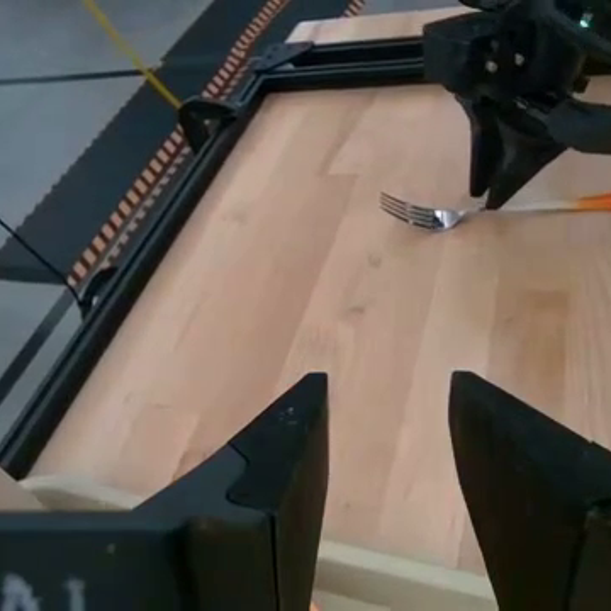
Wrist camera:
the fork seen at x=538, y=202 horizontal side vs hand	Right.
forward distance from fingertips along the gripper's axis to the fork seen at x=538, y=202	0.351 m.
